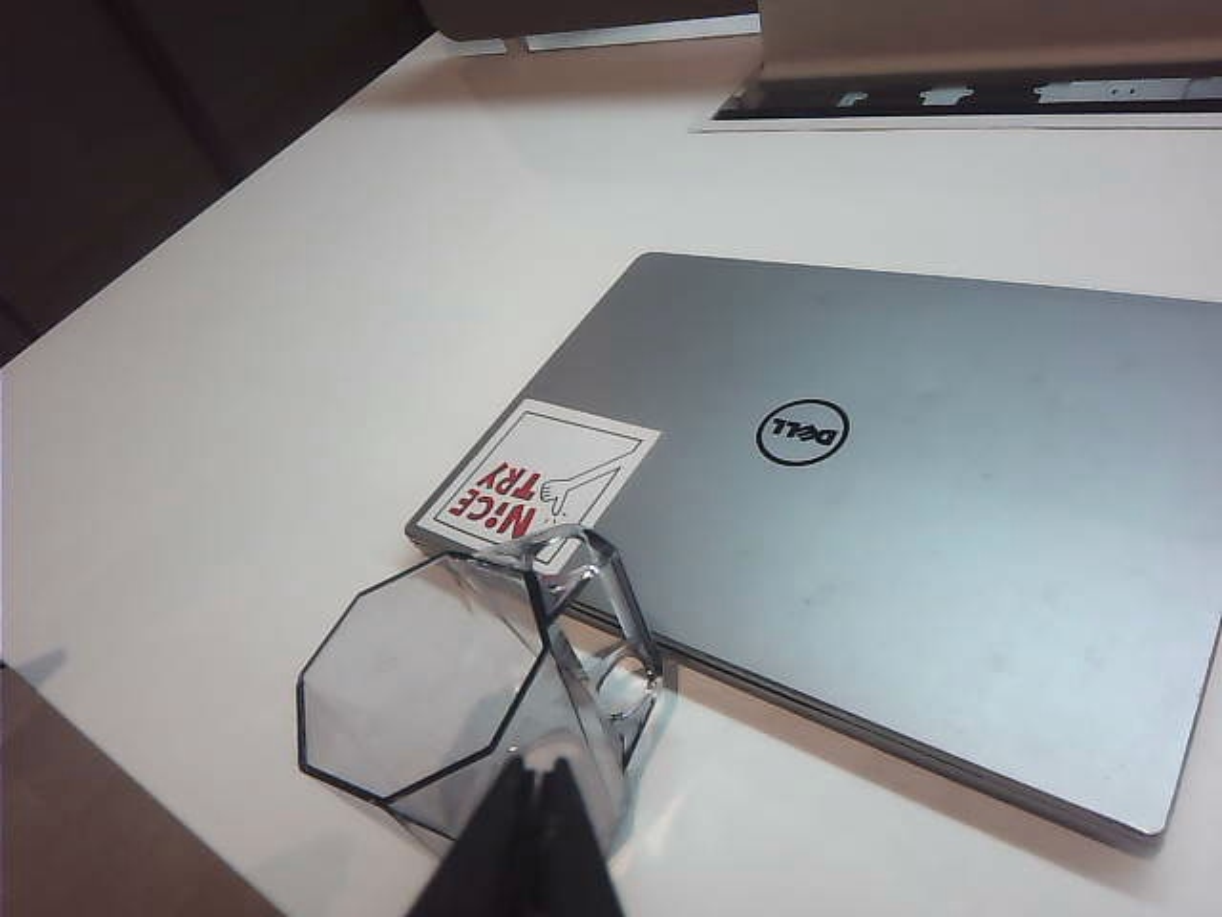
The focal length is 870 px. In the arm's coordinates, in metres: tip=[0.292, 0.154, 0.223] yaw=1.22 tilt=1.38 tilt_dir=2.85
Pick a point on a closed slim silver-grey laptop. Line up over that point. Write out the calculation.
Closed slim silver-grey laptop: pixel (917, 516)
Where the gripper would land: below the picture
Error right in the picture ~ 0.070 m
Error up in the picture ~ 0.185 m
Picture right, in the arm's axes = (cos(yaw), sin(yaw)) = (cos(1.22), sin(1.22)) = (0.344, 0.939)
Picture up, in the arm's axes = (-sin(yaw), cos(yaw)) = (-0.939, 0.344)
Move = error right * picture right + error up * picture up = 0.070 * (0.344, 0.939) + 0.185 * (-0.939, 0.344) = (-0.150, 0.129) m
Goal = tip + move = (0.292, 0.154) + (-0.150, 0.129) = (0.142, 0.283) m
Length of the move = sqrt((-0.150)**2 + 0.129**2) = 0.198 m
Already lined up (within 0.02 m)? 0.198 >= 0.02, so no
